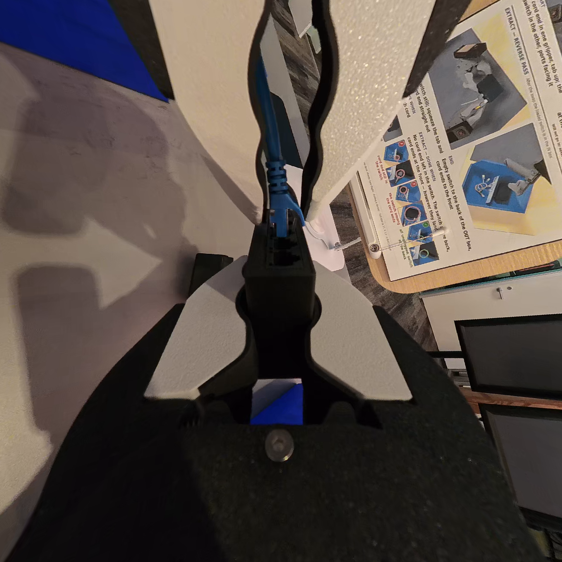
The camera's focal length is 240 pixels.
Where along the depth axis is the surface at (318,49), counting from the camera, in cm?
approx. 278.9 centimetres
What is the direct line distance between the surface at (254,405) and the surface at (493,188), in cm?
approx. 40.2 centimetres
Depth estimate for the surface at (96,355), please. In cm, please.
approx. 20.1 centimetres
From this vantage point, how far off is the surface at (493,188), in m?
approx. 0.291 metres
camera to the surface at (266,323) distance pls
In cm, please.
approx. 8.8 centimetres
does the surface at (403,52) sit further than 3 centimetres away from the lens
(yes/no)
yes
